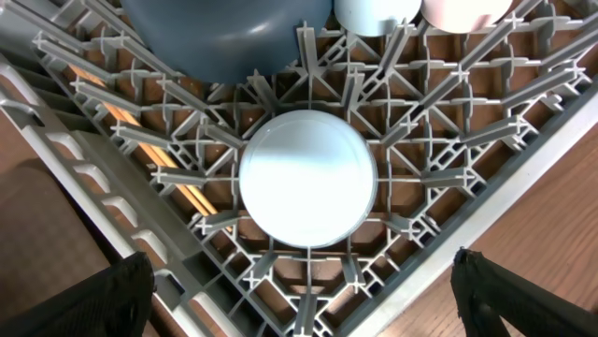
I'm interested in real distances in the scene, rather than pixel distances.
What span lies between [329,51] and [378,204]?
160 mm

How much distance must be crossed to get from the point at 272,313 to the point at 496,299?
0.862ft

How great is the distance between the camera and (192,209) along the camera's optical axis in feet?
1.03

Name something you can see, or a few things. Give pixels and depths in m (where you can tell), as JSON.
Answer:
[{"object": "light blue cup", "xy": [374, 11]}, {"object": "white cup", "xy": [467, 9]}, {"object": "upturned light blue bowl", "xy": [308, 178], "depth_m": 0.219}]

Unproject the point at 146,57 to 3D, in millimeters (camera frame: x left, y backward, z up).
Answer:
(137, -276, 100)

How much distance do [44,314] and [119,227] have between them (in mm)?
192

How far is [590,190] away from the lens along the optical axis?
284mm

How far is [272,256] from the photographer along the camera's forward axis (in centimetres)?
27.8

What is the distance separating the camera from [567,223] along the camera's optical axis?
0.28 meters

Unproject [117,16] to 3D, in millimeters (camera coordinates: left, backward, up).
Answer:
(171, -287, 144)

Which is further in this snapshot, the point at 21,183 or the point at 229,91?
the point at 21,183

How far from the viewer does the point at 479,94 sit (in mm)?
298

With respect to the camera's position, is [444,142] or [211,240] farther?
[211,240]

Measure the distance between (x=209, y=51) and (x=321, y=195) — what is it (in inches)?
5.54

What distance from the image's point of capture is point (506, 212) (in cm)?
29.0

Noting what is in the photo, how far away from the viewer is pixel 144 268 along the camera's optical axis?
92mm

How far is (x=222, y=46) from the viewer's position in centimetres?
23.3

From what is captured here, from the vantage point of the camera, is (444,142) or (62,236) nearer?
(444,142)
